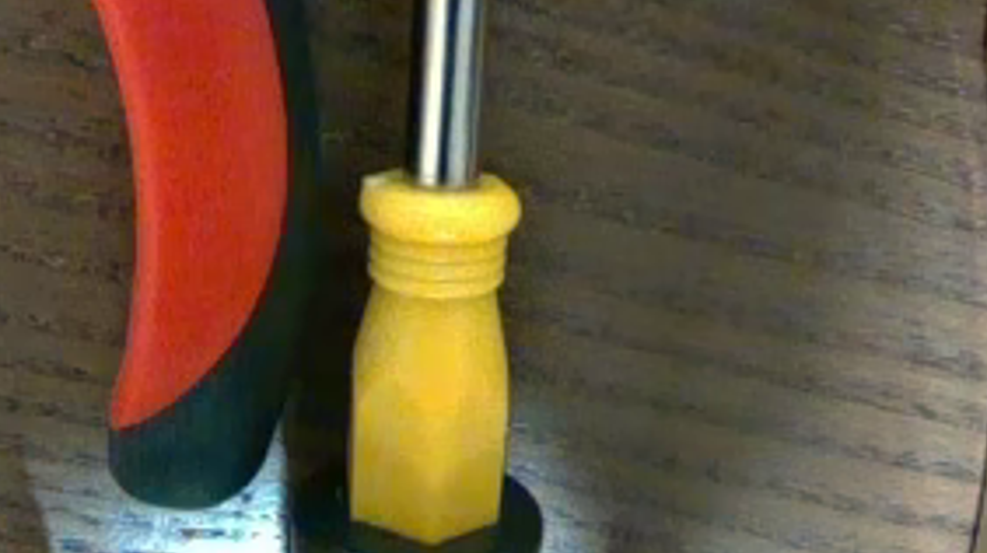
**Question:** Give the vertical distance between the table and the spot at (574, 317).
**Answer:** 0.0 centimetres

